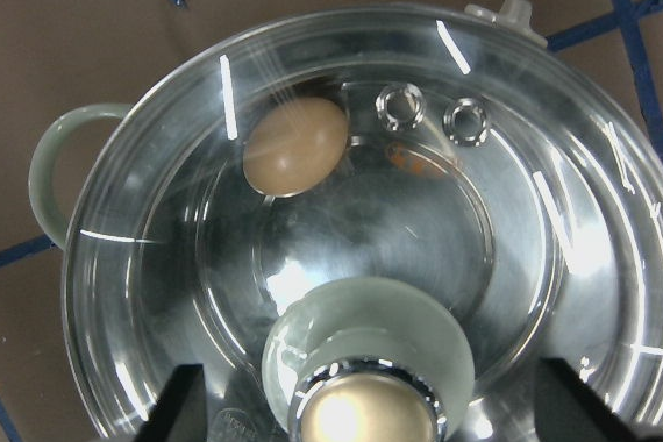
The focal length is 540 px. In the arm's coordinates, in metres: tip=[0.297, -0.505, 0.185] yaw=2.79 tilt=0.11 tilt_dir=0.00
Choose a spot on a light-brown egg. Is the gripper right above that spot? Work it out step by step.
Light-brown egg: pixel (296, 147)
Where the gripper would land: (370, 311)
Offset right in the picture ≈ -0.037 m
Offset up in the picture ≈ 0.060 m
Picture right, in the arm's axes = (cos(yaw), sin(yaw)) = (cos(2.79), sin(2.79)) = (-0.939, 0.344)
Picture up, in the arm's axes = (-sin(yaw), cos(yaw)) = (-0.344, -0.939)
Move = offset right * picture right + offset up * picture up = -0.037 * (-0.939, 0.344) + 0.060 * (-0.344, -0.939) = (0.014, -0.069) m
Goal = tip + move = (0.297, -0.505) + (0.014, -0.069) = (0.311, -0.574) m
Distance to move = sqrt(0.014^2 + (-0.069)^2) = 0.070 m
Lined up (within 0.02 m)? 0.070 >= 0.02, so no
